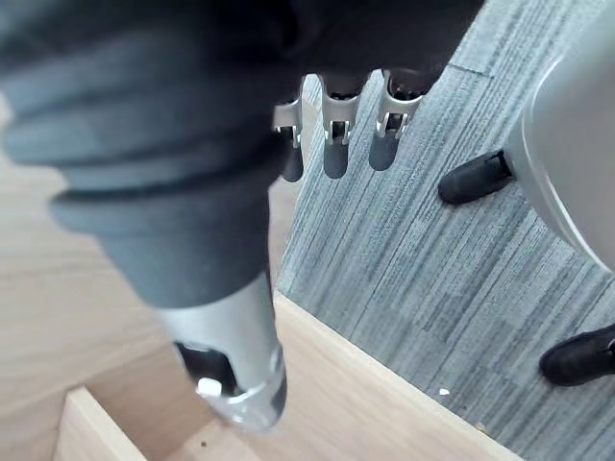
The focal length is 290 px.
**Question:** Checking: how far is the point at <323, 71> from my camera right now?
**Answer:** 0.072 metres

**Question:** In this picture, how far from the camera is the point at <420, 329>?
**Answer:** 0.595 metres

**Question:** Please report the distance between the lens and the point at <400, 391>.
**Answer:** 0.580 metres

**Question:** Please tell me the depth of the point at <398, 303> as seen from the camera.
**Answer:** 0.611 metres

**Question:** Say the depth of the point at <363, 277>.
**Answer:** 0.641 metres

